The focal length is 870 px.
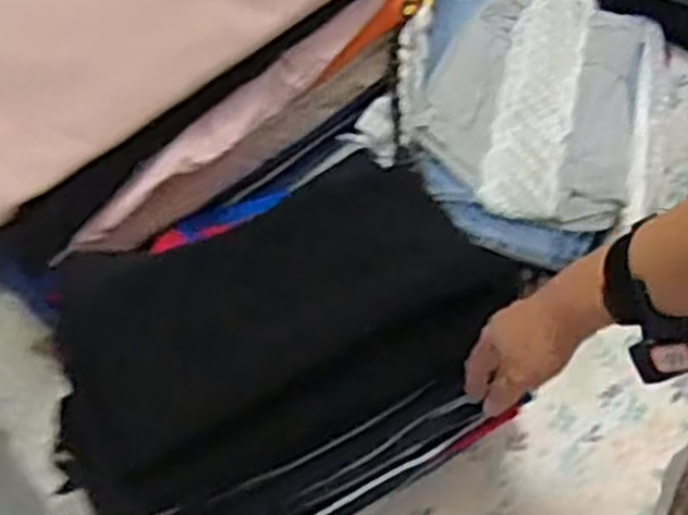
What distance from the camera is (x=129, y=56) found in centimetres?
79.4

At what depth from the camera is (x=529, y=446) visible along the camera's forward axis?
34.15 inches

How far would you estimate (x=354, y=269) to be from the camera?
0.69 meters

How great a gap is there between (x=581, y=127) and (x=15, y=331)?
24.57 inches

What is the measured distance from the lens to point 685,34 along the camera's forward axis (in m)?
1.04

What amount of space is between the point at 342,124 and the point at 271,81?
0.455 feet

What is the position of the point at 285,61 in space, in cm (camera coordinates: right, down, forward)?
(-5.5, -19.5, 86.6)

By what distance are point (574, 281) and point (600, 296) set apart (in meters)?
0.03

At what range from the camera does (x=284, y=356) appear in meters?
0.68

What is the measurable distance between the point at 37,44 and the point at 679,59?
0.73m

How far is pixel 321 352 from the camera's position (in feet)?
2.25

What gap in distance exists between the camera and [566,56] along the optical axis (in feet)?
3.12

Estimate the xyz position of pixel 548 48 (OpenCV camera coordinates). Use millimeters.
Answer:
(234, -240, 958)

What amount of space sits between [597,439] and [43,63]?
62.4cm

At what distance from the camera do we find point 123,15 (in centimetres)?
80.0

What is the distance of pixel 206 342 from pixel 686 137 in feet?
2.14

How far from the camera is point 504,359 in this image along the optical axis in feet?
2.10

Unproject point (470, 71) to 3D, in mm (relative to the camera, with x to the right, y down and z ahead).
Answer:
(142, -208, 947)
